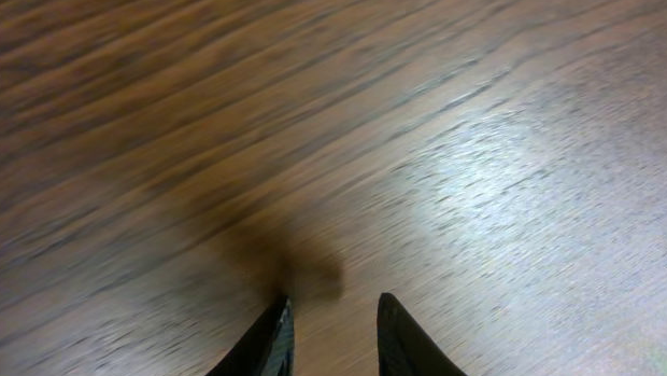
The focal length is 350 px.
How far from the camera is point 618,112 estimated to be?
117 mm

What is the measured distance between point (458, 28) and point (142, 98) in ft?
0.240

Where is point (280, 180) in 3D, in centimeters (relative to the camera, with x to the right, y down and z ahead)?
(-1.3, -0.2, 8.4)

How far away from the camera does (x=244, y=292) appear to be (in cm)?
9.2

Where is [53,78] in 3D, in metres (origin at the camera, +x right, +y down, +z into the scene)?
(-0.049, -0.019, 0.062)

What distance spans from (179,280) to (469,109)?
0.286ft

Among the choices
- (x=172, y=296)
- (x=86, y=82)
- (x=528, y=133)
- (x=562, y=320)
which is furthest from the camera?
(x=562, y=320)

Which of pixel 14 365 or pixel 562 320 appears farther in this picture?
pixel 562 320

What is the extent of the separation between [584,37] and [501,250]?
0.233ft

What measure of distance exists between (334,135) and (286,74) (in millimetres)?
18

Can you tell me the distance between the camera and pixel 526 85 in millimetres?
99

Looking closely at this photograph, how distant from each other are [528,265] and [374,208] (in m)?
0.076

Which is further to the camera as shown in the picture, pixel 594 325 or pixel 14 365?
pixel 594 325

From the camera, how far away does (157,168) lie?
0.240 ft

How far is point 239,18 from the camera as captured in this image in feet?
0.223

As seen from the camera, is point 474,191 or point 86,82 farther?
point 474,191

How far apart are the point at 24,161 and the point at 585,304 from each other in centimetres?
20.7

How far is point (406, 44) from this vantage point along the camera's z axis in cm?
8.2

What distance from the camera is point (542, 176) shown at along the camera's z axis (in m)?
0.115

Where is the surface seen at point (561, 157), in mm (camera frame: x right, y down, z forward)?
(76, -10, 115)

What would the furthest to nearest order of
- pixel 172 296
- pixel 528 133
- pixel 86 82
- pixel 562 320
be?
pixel 562 320 → pixel 528 133 → pixel 172 296 → pixel 86 82

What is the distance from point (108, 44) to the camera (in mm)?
62

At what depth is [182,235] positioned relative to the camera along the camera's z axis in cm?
8.0
